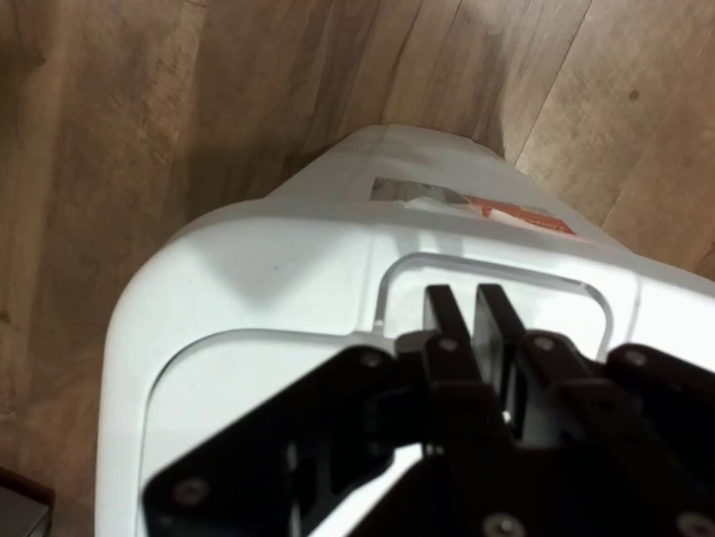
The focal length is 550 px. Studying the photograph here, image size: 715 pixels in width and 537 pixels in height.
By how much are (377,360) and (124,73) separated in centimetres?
78.3

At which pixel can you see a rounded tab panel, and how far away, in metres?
(561, 313), 0.208 metres

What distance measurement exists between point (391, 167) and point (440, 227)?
0.609 ft

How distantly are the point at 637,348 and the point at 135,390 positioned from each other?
0.19 metres

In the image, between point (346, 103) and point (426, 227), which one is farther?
point (346, 103)

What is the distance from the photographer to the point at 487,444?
3.45 inches

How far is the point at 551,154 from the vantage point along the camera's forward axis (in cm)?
75.2

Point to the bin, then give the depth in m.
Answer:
[276,259], 0.212 m

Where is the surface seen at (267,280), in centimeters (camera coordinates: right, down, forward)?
(-3.5, 0.5, 21.3)

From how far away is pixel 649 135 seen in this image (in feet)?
2.40

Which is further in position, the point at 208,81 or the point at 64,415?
the point at 64,415

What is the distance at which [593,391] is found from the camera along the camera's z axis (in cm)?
10.2

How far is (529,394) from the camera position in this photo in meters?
0.13

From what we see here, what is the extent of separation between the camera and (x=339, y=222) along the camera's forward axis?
0.21 meters

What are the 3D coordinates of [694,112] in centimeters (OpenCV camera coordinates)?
(44.1, -20.5, 71.6)

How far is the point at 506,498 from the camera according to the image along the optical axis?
7.4 centimetres

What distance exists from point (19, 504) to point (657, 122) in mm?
1239

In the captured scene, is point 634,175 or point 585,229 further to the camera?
point 634,175

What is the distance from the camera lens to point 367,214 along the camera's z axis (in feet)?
0.71
